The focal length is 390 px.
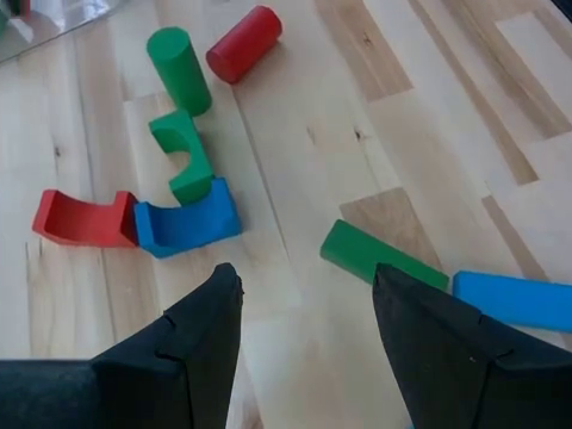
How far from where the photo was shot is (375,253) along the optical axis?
23.5 cm

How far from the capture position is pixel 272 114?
29.7 cm

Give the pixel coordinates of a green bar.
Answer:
(381,257)

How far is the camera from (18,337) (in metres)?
0.241

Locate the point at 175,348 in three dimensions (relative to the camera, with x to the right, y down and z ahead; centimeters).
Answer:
(-1.8, 2.1, 6.1)

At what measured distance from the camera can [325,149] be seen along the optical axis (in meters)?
0.282

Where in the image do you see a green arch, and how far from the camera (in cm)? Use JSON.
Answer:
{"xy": [196, 153], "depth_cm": 25.4}

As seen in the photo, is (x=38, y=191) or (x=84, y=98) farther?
(x=84, y=98)

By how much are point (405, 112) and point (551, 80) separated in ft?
0.366

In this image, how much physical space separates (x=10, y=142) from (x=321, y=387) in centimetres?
30.3

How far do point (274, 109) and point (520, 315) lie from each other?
8.35 inches

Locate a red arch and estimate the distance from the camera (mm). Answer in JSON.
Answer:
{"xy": [81, 221], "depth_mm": 258}

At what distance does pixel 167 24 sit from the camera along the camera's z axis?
0.344 metres

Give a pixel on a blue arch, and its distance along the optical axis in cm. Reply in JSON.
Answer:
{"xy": [188, 221], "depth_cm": 25.4}

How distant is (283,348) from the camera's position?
0.230 metres

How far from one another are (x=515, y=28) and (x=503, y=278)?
21.7 cm

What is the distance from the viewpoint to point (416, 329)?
0.081 meters

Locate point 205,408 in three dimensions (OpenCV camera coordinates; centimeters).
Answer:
(-1.4, 3.4, 6.8)

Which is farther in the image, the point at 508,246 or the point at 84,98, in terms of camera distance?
the point at 84,98

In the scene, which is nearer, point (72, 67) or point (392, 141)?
point (392, 141)

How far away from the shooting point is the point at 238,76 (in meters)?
0.305
